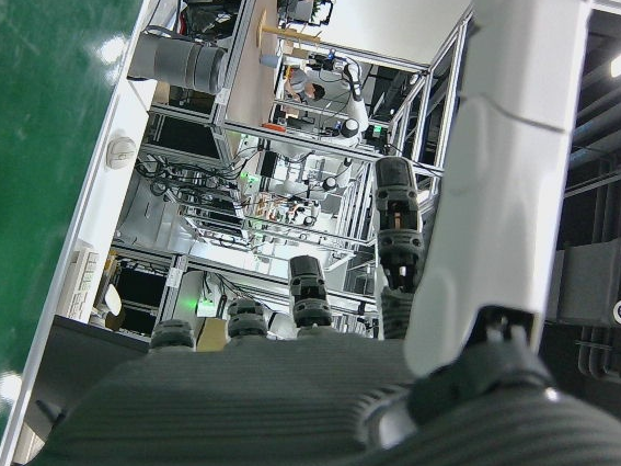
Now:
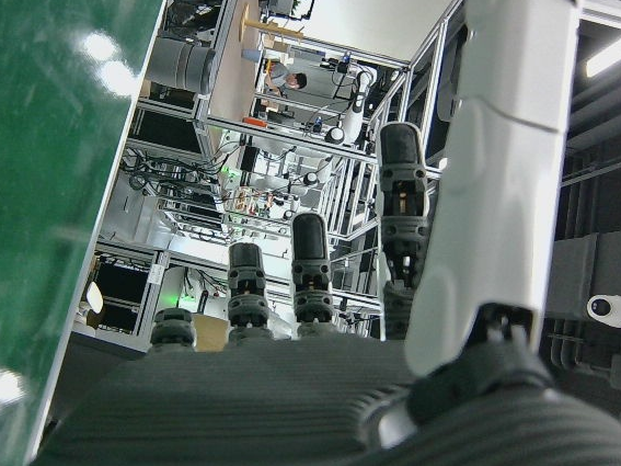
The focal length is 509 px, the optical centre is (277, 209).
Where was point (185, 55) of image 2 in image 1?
[194, 55]
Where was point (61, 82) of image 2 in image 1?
[30, 52]
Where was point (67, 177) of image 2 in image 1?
[42, 148]
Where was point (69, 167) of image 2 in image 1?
[44, 139]
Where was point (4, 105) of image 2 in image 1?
out of view
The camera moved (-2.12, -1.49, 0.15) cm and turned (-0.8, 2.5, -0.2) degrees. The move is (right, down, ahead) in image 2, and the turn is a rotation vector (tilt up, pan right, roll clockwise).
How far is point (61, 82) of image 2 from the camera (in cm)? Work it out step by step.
In image 1: (30, 52)
Lens distortion: small
Without the rotation = (30, 52) rotated by (0.8, -2.5, 0.2) degrees = (1, 40)
Parallax in x = 1 - 61 = -60 px
Pixels from centre = 1 - 277 = -276 px
Depth = (focal length × move right - pixels from centre × move ahead) / parallax = (509 × (-2.12) - (-276) × 0.15) / (-60) = (-1079.08 - (-41.4)) / (-60) = -1037.68 / (-60) = 17.3 cm
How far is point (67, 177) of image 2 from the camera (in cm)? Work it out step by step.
In image 1: (42, 148)
Lens distortion: small
Without the rotation = (42, 148) rotated by (0.8, -2.5, 0.2) degrees = (14, 139)
Parallax in x = 14 - 67 = -53 px
Pixels from centre = 14 - 277 = -263 px
Depth = (focal length × move right - pixels from centre × move ahead) / parallax = (509 × (-2.12) - (-263) × 0.15) / (-53) = (-1079.08 - (-39.45)) / (-53) = -1039.63 / (-53) = 19.6 cm
